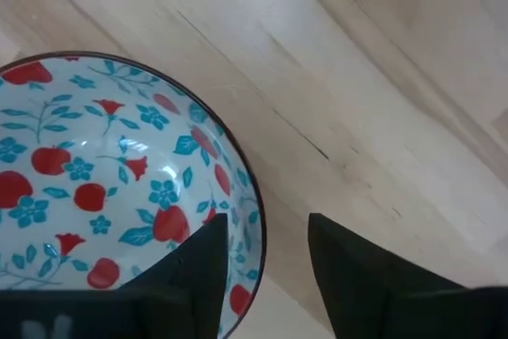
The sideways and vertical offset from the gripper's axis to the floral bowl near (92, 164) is 79 millimetres to the left and 9 millimetres up.
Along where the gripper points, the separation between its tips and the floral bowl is 39 millimetres.
